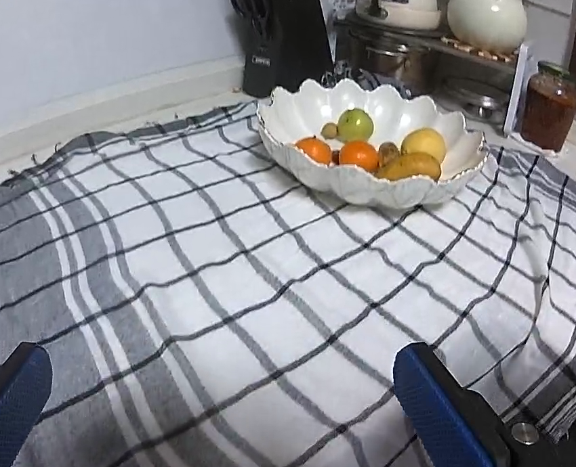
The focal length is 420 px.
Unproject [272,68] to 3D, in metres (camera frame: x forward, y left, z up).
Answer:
(0.663, 0.021, 0.276)

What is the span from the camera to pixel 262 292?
0.344 m

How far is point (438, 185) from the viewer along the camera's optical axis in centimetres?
38.8

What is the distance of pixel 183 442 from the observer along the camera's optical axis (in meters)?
0.232

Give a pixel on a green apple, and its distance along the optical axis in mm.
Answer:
(354,123), 531 mm

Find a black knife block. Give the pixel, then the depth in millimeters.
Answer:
(289, 32), 629 millimeters

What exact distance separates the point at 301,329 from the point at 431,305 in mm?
117

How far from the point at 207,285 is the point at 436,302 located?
7.79 inches

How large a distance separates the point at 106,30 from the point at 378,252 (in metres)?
0.503

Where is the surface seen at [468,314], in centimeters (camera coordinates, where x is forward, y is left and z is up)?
(33.4, -15.8, -6.9)

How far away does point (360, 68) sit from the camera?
0.772 meters

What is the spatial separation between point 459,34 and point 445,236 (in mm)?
469

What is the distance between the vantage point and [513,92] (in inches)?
23.53

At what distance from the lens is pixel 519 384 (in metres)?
0.284

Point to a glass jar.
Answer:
(549, 106)

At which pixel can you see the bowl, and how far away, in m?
(370, 181), 0.382 m

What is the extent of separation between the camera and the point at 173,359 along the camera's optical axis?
0.282 m

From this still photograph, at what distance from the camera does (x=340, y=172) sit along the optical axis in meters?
0.385

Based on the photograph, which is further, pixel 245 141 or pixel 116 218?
pixel 245 141

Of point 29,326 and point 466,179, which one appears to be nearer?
point 29,326

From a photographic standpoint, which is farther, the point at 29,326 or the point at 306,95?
the point at 306,95
